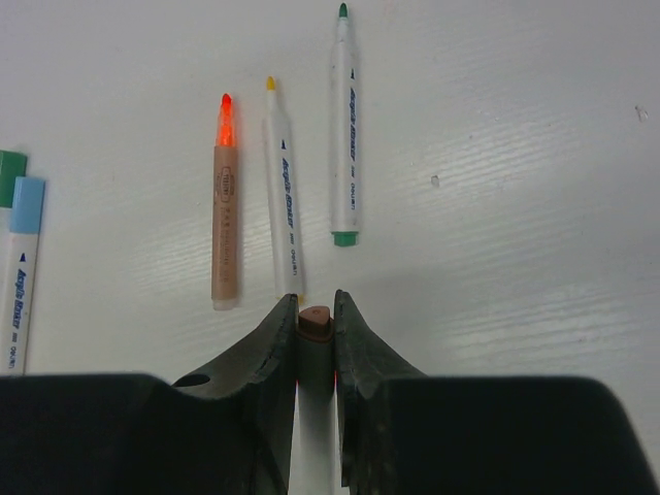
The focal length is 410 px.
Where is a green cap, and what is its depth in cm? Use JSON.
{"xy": [12, 162], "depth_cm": 21.7}
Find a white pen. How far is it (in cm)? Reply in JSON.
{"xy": [283, 200], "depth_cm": 19.7}
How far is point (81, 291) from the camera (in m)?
0.221
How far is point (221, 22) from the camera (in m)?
0.201
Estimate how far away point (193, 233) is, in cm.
20.9
